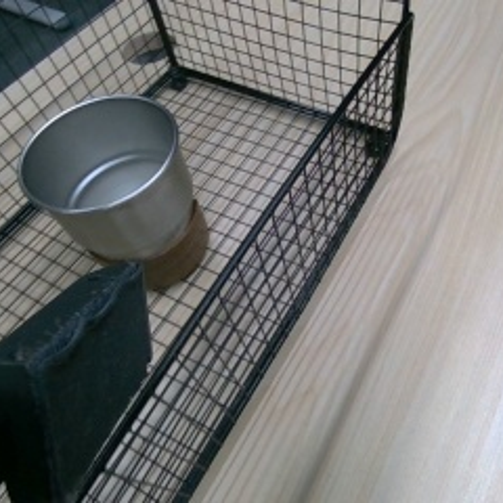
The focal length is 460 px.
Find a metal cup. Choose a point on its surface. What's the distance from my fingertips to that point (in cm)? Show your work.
Where the fingertips would meet: at (342, 282), depth: about 11.4 cm
Metal cup: at (105, 175), depth: about 27.1 cm
Forward = object depth - fingertip depth = 27.1 - 11.4 = 15.7 cm
Right of the fingertips: about -12.8 cm
Down from the fingertips: about -5.3 cm
Distance = sqrt(forward^2 + right^2 + down^2) = sqrt(15.7^2 + (-12.8)^2 + (-5.3)^2) = 20.9 cm
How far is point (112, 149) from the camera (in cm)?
26.3
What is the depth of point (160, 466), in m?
0.223
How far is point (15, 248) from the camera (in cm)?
30.7
